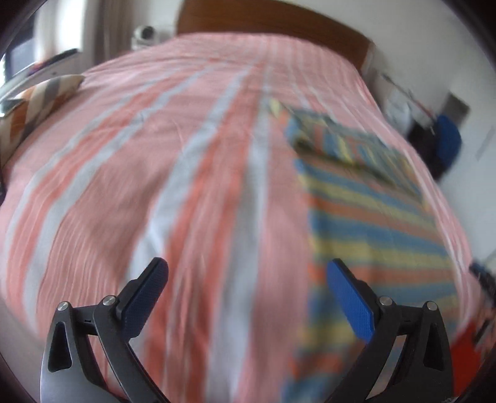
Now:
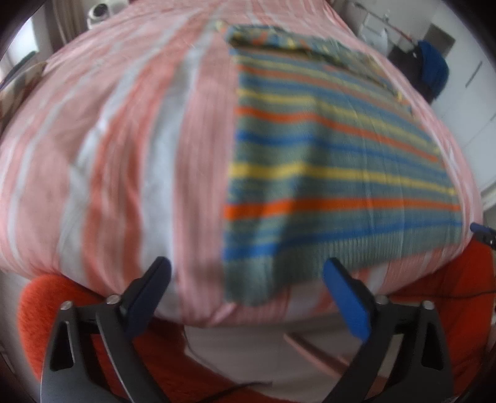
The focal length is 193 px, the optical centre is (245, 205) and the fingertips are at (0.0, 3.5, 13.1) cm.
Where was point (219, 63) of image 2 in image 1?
[285, 181]
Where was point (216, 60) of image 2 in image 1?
[282, 176]
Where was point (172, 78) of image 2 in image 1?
[239, 195]
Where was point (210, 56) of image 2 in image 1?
[275, 166]
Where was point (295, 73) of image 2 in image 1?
[353, 205]
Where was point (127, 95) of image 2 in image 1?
[184, 202]
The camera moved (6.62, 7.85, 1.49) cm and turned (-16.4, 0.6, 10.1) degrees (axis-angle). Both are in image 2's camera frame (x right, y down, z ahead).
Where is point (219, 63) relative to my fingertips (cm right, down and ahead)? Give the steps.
In image 1: (285, 181)
Lens distortion: too large to triangulate
Depth by eye: about 18.5 cm
Right of the camera: about -3.2 cm
Down from the camera: about -17.3 cm
From the fingertips = (right, down, depth) - fingertips = (-3.2, -17.3, 18.5) - (0.0, 3.5, 13.1) = (-3.2, -20.8, 5.4) cm
If I closed now, would that point be between the fingertips? no
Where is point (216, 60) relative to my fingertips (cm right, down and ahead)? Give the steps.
In image 1: (282, 176)
Lens distortion: too large to triangulate
Depth by eye: about 18.9 cm
Right of the camera: about -3.6 cm
Down from the camera: about -18.2 cm
From the fingertips = (right, down, depth) - fingertips = (-3.6, -18.2, 18.9) - (0.0, 3.5, 13.1) = (-3.6, -21.7, 5.8) cm
If I closed now, would that point be between the fingertips? no
